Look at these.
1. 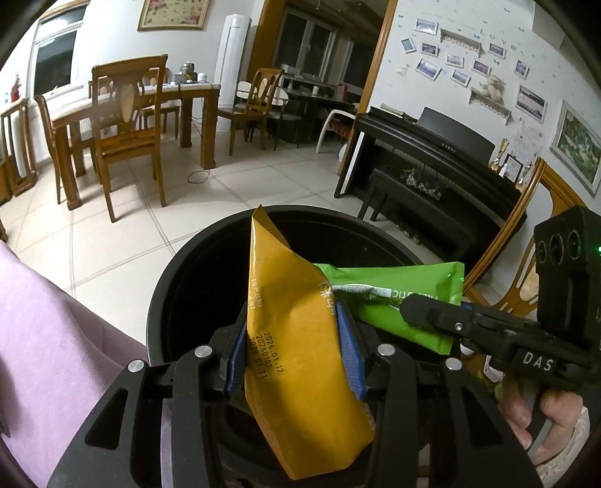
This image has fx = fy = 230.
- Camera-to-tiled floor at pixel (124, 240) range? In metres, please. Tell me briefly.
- Approximately 1.16 m.
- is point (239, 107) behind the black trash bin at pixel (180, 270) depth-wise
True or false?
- true
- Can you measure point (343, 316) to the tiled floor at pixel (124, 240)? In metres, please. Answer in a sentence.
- It comes to 1.52 m.
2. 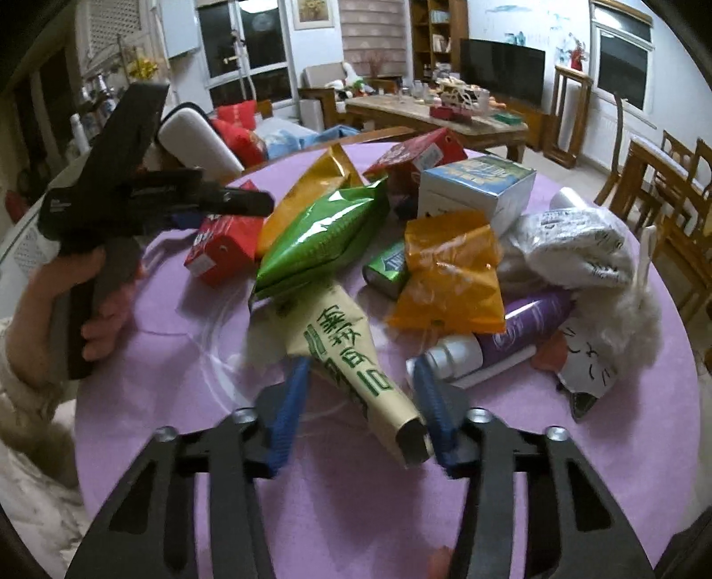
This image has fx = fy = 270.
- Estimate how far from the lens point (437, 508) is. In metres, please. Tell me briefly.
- Roughly 0.10 m.
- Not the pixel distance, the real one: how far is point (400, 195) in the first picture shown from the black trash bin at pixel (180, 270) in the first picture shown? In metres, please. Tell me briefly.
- About 1.44 m apart.
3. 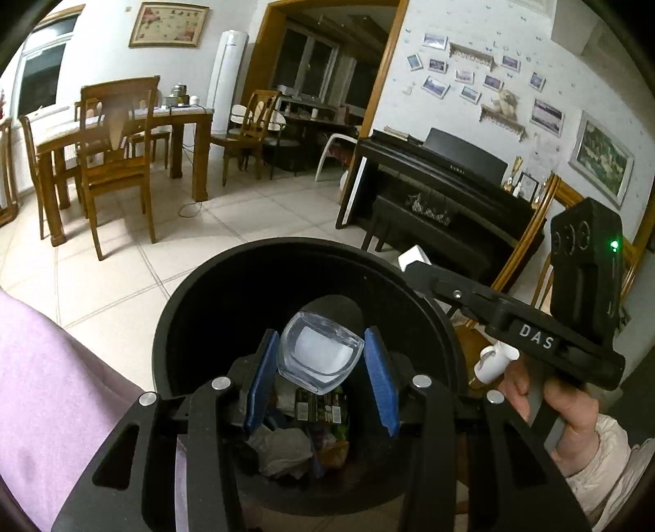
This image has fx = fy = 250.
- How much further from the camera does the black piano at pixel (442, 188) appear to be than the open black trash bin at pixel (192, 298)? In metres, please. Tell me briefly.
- Roughly 1.19 m farther from the camera.
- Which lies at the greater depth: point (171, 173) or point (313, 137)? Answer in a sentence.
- Point (313, 137) is further away.
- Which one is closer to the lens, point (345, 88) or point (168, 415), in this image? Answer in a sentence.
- The nearer one is point (168, 415).
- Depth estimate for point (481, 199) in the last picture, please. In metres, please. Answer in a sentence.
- I'd say 1.29 m.
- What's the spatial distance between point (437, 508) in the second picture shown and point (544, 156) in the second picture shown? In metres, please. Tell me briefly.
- 3.43 m
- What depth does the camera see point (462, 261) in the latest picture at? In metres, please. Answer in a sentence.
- That's 1.30 m.
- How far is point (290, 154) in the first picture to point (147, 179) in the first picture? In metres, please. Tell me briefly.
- Approximately 1.72 m.
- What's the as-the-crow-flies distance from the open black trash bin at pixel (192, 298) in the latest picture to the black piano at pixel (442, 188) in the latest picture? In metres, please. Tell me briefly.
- 1.59 m or so.
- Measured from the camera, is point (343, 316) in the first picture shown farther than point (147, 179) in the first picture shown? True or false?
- false
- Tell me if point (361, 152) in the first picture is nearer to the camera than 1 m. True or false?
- false
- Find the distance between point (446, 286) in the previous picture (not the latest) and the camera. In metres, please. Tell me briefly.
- Approximately 0.13 m.
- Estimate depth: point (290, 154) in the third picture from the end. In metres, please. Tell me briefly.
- 2.73 m from the camera.
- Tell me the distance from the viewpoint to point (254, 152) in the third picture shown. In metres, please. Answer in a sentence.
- It's 2.68 m away.
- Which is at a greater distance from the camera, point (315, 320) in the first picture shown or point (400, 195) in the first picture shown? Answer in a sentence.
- Point (400, 195) in the first picture shown is further away.
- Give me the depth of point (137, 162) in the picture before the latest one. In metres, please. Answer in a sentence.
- I'd say 0.13 m.
